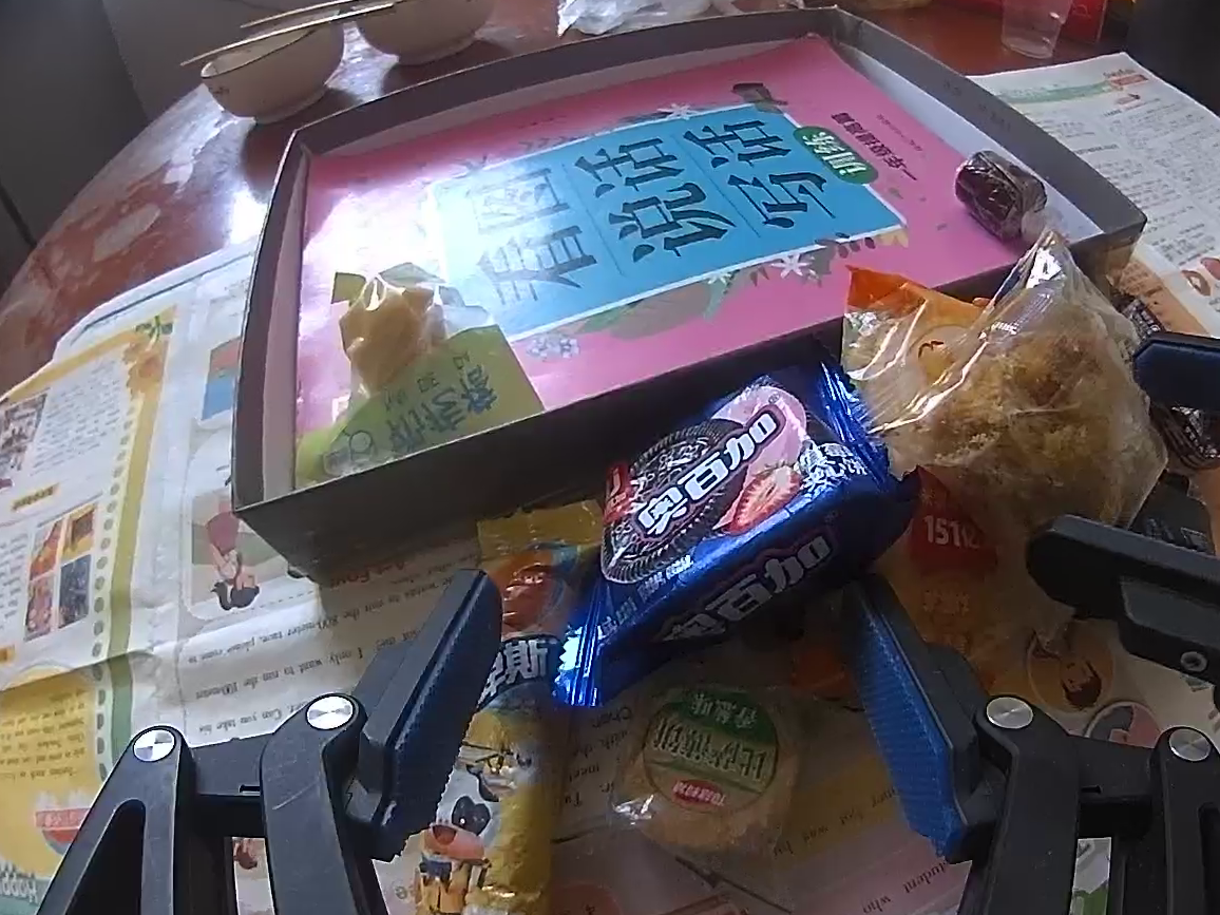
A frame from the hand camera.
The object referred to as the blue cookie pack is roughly 0.067 metres long.
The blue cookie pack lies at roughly 0.111 metres from the camera.
